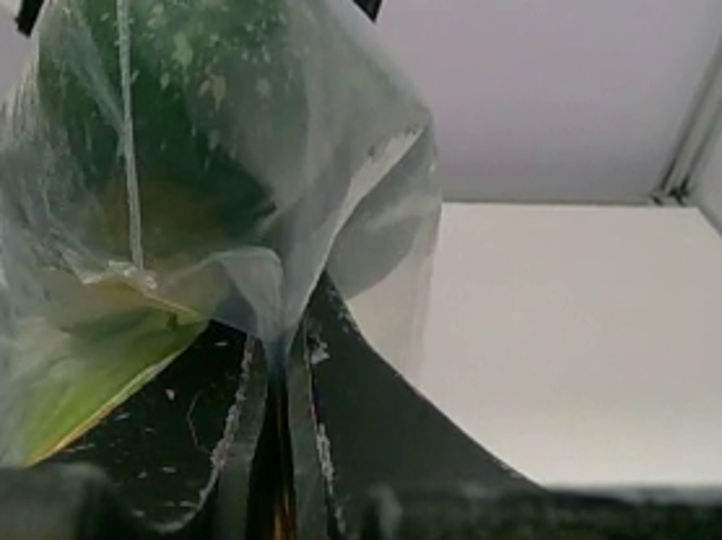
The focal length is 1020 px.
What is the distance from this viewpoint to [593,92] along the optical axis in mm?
1073

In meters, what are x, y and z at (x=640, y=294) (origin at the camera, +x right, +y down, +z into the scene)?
(0.258, 0.020, 0.969)

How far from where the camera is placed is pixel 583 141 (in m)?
1.117

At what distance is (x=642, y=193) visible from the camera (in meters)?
1.194

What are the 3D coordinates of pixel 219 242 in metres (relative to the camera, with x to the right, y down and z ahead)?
(-0.015, -0.003, 0.106)

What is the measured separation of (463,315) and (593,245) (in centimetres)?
20.1

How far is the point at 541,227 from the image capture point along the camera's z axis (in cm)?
102.1

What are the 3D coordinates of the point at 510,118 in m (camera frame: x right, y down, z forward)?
(0.156, -0.161, 1.068)

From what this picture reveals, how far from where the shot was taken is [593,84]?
1.068 m

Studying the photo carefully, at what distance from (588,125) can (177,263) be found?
1044 millimetres

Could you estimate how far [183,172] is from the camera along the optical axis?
0.103m

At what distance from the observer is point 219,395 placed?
96 mm

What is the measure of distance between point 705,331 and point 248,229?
904 mm

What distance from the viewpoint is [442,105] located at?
1034 mm

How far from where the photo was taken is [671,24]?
1.042 m
